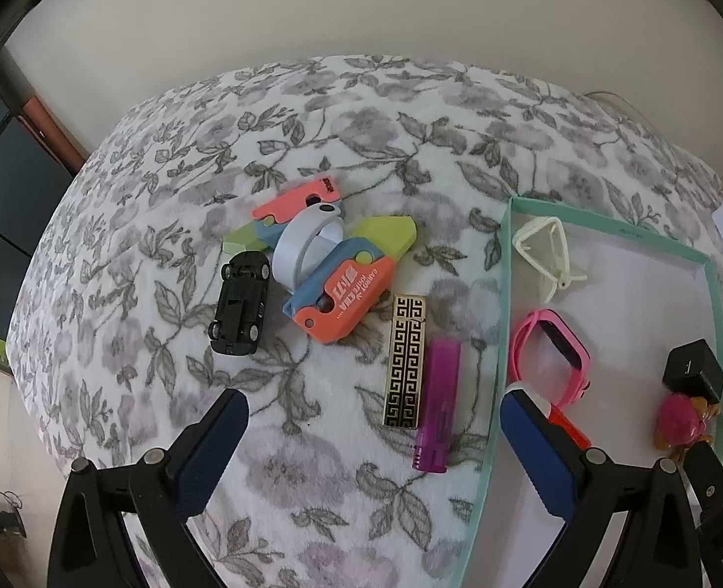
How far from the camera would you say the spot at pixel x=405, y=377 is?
0.168 m
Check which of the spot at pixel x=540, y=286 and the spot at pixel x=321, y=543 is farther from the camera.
The spot at pixel x=540, y=286
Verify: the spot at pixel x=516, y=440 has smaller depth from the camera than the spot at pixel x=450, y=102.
Yes
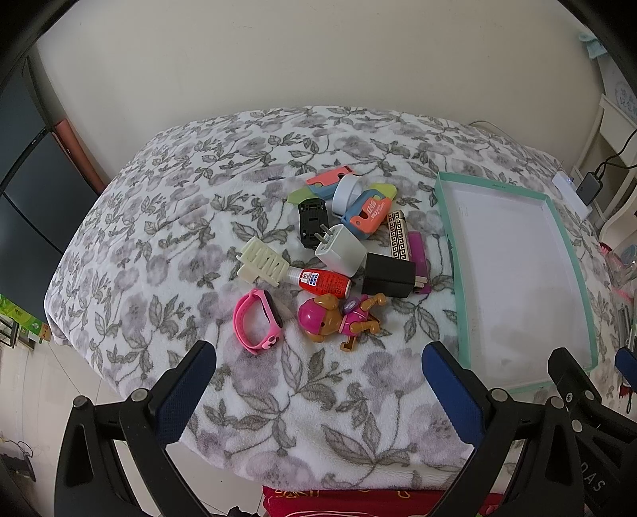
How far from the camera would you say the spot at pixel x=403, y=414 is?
0.197 m
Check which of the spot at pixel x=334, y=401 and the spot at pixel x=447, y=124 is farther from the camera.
The spot at pixel x=447, y=124
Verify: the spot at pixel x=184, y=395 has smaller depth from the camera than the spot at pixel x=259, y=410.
Yes
